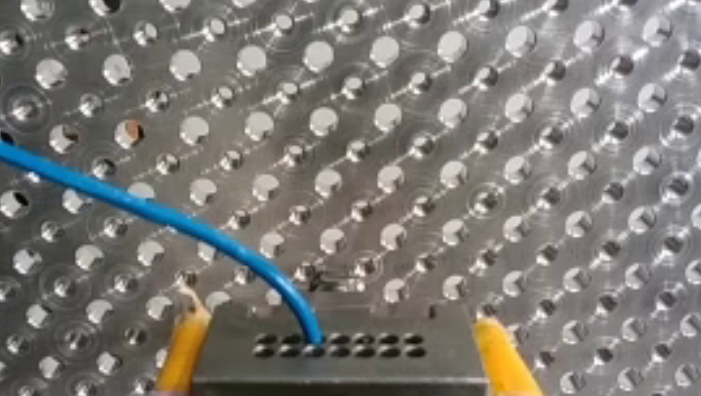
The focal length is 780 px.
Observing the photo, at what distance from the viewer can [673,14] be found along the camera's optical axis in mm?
247

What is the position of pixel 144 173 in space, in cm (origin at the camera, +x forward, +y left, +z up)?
(25.6, 6.8, 0.8)

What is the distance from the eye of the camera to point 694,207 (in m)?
0.267

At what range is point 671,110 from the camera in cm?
25.7

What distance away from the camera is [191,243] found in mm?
263

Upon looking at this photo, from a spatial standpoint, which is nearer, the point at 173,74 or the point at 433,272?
the point at 173,74

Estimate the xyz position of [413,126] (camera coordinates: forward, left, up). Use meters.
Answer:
(0.254, -0.020, 0.023)

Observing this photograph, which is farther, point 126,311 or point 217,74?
point 126,311

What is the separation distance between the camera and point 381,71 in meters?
0.248

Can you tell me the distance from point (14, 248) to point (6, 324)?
1.14 inches

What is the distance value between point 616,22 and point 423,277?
102mm

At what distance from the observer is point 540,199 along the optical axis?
264 mm

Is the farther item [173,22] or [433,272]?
[433,272]

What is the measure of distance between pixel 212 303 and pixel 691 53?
0.578ft

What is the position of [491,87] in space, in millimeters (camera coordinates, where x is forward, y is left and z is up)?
(251, -45, 35)

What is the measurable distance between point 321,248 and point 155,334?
0.067 metres

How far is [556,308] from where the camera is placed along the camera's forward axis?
0.277 m

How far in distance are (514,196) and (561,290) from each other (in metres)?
0.039

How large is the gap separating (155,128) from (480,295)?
0.124m

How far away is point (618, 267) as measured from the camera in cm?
27.3

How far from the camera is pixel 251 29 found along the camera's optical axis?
243mm
